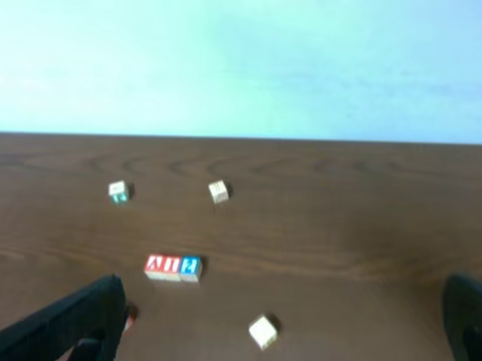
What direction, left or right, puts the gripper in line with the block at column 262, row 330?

left

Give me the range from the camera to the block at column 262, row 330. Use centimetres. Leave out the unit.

47.8

